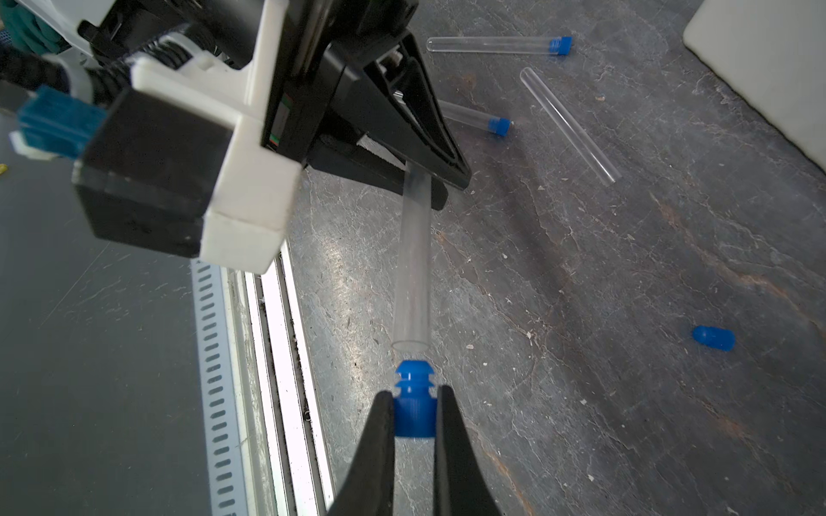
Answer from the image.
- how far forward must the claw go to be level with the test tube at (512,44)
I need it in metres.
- 0.342 metres
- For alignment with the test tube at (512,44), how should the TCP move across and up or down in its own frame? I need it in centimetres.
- 12.0 centimetres right, 13.8 centimetres up
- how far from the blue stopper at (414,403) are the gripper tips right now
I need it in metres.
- 0.011 metres
